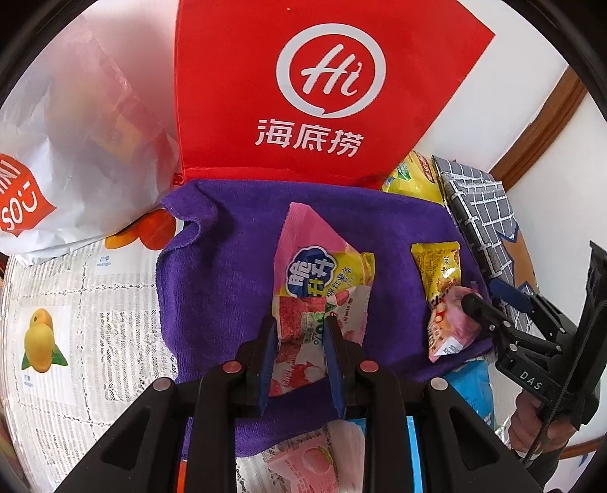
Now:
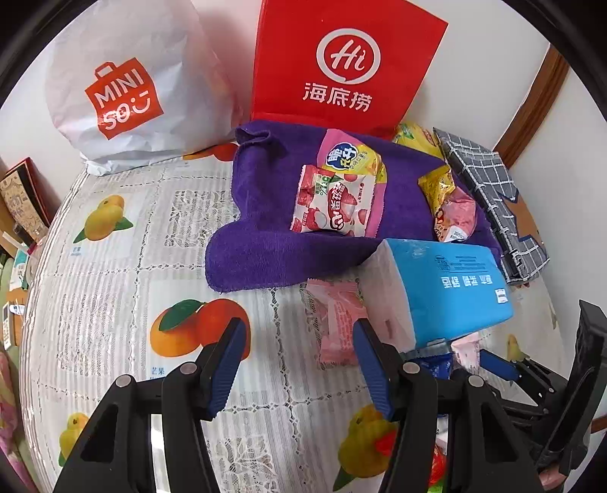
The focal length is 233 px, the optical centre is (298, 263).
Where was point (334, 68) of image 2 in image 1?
[306, 94]
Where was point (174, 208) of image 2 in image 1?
[103, 341]
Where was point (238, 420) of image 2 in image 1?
out of view
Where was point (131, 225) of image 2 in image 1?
[65, 362]
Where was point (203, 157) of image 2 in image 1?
[127, 243]
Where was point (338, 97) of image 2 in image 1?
[312, 138]
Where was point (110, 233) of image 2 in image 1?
[50, 366]
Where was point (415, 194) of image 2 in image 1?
[407, 271]
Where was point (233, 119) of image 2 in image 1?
[161, 175]
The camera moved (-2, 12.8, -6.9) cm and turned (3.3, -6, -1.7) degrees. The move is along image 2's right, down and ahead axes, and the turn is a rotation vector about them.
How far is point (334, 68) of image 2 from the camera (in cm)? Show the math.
In image 1: (306, 94)
Lens distortion: too large to triangulate
Estimated depth ≈ 21.5 cm
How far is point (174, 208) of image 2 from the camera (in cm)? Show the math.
In image 1: (103, 341)
Lens distortion: too large to triangulate
Estimated depth ≈ 21.7 cm
